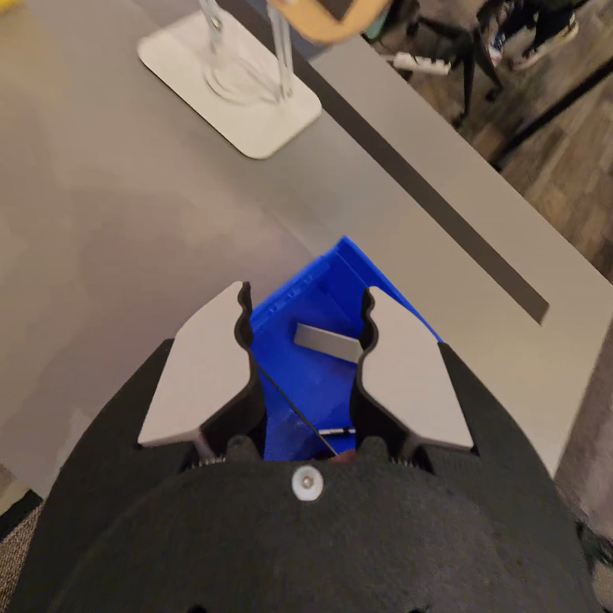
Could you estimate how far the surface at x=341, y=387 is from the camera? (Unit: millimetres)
Roughly 322mm.
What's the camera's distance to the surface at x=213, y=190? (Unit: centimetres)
Roughly 33.9cm.
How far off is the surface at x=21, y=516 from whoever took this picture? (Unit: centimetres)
Roughly 34.3cm.
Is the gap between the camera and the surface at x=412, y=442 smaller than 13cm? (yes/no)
Yes.
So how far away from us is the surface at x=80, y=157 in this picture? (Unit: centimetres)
Roughly 30.8cm.
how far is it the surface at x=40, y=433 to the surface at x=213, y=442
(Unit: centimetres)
Roughly 30.6cm.
